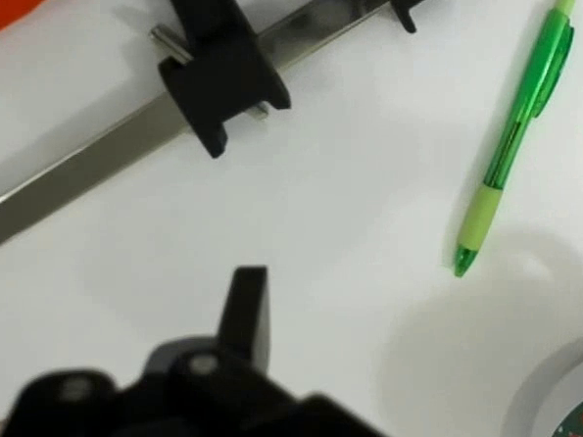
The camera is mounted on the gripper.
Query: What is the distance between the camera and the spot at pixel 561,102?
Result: about 31.0 centimeters
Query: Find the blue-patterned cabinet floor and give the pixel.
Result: The camera can't see the blue-patterned cabinet floor from here.
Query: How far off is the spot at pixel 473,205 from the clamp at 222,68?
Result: about 12.7 centimeters
